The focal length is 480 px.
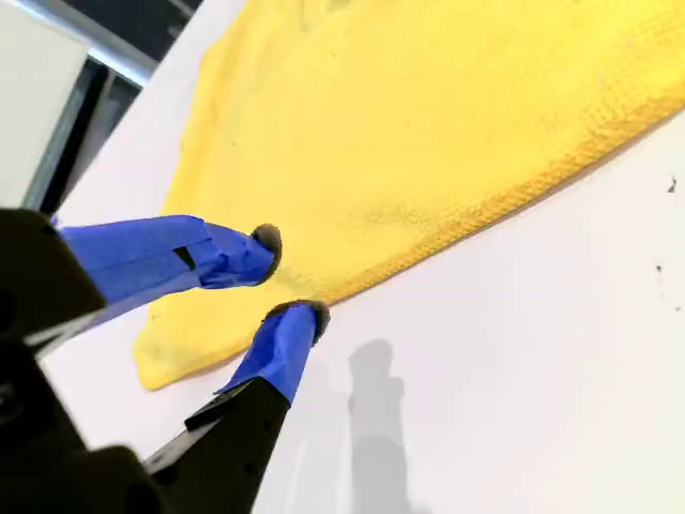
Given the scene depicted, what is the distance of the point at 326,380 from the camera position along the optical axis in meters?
0.16

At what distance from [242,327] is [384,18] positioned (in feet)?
0.42

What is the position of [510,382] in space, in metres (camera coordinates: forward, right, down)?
(0.115, 0.039, 0.030)

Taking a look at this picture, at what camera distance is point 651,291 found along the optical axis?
10.1 cm

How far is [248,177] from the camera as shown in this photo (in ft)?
0.72

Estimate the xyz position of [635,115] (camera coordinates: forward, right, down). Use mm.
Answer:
(111, 66, -32)

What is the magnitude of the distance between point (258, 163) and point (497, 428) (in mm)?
151

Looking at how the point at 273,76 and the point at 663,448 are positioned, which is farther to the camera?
the point at 273,76

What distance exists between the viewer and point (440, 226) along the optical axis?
13.8 cm

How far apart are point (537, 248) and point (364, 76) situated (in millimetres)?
98

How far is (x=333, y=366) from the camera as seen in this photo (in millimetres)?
156

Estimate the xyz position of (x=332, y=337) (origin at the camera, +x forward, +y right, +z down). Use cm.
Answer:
(16.0, -0.5, 2.7)

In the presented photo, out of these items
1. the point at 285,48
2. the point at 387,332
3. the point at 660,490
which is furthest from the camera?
the point at 285,48

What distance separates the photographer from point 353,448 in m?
0.14

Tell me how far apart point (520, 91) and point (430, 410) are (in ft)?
0.30

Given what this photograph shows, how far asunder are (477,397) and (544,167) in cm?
6.0

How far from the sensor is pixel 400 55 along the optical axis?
0.561 ft

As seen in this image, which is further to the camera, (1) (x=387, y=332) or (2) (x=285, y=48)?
(2) (x=285, y=48)

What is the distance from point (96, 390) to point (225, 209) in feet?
0.43

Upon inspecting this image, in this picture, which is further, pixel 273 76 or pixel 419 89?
pixel 273 76

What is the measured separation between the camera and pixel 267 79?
23.2 centimetres

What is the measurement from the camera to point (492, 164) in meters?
0.13

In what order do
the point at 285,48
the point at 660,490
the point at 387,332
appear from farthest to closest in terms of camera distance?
the point at 285,48
the point at 387,332
the point at 660,490
